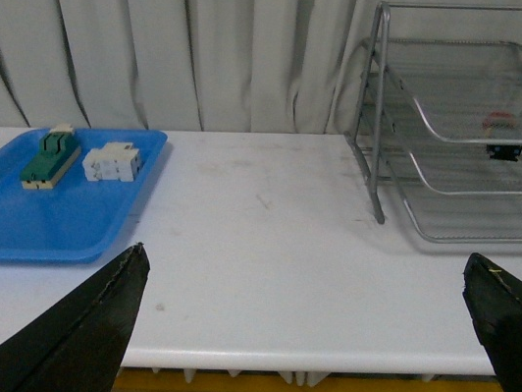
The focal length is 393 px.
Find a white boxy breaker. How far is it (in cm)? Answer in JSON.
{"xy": [112, 163], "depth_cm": 59.5}
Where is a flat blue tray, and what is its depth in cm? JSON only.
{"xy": [39, 201], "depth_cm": 56.3}
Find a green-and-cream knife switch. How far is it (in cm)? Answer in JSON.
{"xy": [50, 158], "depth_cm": 61.2}
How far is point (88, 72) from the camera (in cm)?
68.9
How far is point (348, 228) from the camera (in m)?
0.523
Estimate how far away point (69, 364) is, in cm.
6.8
